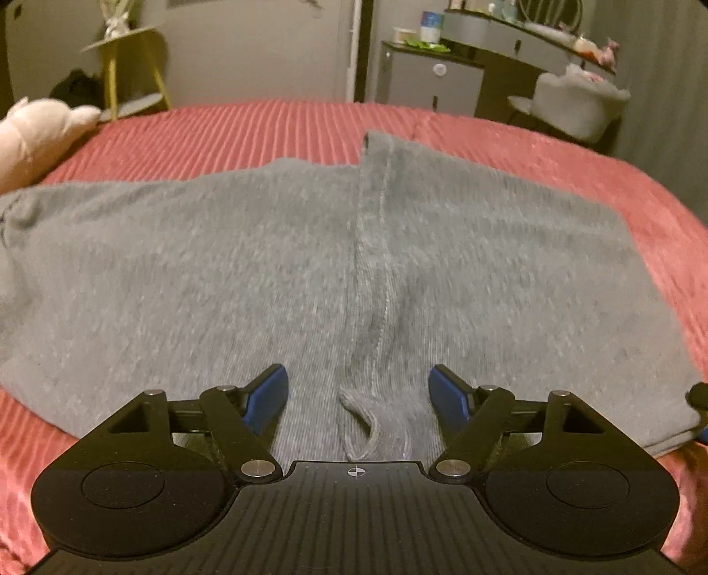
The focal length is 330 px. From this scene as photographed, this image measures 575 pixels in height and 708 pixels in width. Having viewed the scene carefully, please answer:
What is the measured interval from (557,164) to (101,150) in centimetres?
67.3

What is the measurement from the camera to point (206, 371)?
0.165 metres

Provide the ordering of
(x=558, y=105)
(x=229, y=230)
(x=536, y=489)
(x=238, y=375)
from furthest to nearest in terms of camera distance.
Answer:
1. (x=558, y=105)
2. (x=229, y=230)
3. (x=238, y=375)
4. (x=536, y=489)

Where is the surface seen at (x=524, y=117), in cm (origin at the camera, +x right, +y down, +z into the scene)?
(85.4, -89.9, 132.7)

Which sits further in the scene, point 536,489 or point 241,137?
point 241,137

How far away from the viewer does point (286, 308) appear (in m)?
0.194

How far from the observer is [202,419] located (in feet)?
0.280

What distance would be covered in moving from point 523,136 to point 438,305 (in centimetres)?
46.0

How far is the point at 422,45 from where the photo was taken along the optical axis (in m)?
1.213

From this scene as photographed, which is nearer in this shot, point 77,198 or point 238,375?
point 238,375

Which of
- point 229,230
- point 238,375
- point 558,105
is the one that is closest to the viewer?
point 238,375

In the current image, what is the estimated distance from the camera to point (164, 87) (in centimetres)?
144.9

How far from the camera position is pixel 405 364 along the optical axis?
164 mm

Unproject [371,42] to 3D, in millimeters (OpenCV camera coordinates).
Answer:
(99, -1231, 1266)

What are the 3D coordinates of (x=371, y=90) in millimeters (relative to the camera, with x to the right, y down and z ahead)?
(97, -1024, 1424)

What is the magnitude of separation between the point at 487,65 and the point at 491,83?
3.90 inches

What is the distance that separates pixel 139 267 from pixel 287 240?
0.113 m

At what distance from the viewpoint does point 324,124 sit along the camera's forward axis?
0.388 metres

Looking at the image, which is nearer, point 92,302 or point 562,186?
point 92,302

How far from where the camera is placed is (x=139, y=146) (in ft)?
1.146

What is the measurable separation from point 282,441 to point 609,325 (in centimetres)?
23.8

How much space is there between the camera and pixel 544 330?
0.186 metres

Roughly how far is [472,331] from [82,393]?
23.0 centimetres
